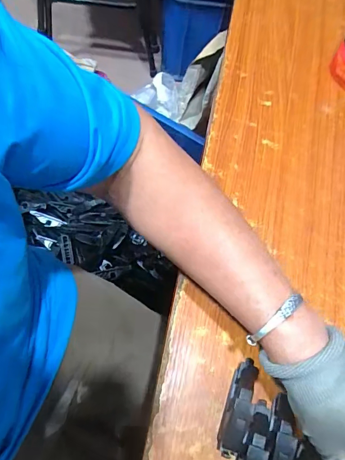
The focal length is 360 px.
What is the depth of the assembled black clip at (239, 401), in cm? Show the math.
Opposite edges: (251, 359), (226, 457)
True span ≈ 8.7 cm
Span in the image = √((251 - 226)² + (457 - 359)²) = 101 px
Distance from the camera = focal length · true span / span in the image = 360 · 8.7 / 101 = 31.0 cm
